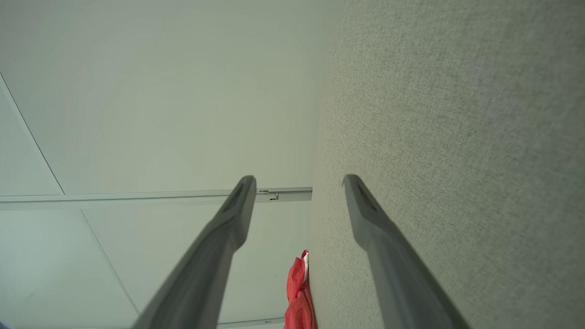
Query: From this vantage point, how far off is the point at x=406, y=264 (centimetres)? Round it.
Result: About 6 centimetres.
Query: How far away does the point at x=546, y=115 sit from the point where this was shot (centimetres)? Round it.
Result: Its depth is about 8 centimetres.
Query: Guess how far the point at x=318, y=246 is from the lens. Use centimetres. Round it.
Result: The depth is 40 centimetres.
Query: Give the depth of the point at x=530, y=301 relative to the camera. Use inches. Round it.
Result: Close to 4 inches.
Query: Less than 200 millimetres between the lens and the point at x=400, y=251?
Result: Yes.
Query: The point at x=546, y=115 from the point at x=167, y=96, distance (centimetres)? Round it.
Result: Close to 75 centimetres.
